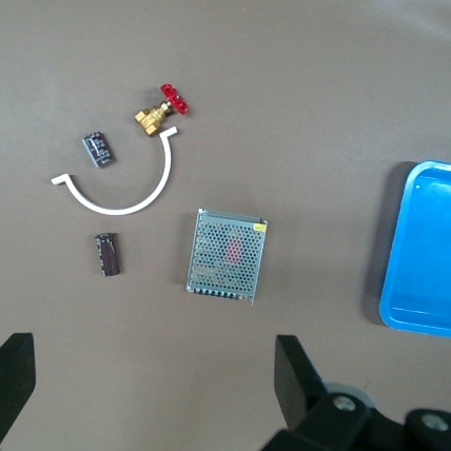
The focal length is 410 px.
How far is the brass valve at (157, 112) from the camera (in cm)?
58.1
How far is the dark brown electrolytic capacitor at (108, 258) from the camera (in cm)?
62.0
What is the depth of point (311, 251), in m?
0.643
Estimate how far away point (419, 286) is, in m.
0.650
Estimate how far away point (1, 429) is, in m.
0.122
